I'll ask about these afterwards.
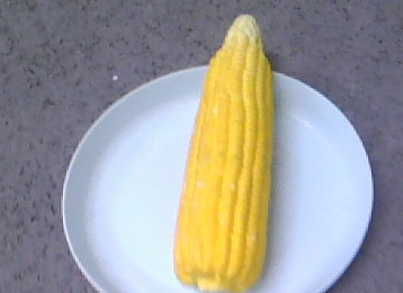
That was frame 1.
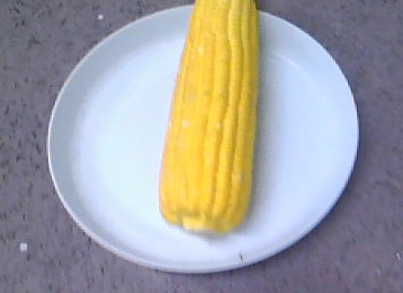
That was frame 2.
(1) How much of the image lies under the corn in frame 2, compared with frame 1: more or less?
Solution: more
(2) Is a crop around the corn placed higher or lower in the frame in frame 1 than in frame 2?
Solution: lower
